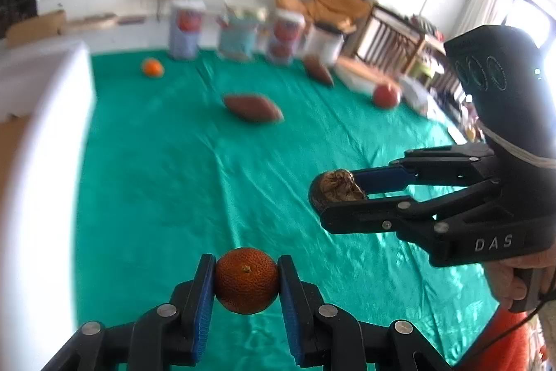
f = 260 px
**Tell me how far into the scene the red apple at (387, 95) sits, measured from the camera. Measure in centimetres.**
Estimated at 46.4 centimetres.

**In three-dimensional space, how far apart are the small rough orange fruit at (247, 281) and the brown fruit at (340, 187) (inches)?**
Around 3.8 inches.

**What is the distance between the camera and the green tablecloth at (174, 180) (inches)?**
Roughly 10.5 inches.

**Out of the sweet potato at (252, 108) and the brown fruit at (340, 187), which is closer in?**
The brown fruit.

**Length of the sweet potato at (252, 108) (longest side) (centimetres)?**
It's 7.4 centimetres long.

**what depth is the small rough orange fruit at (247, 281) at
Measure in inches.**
Roughly 4.1 inches.

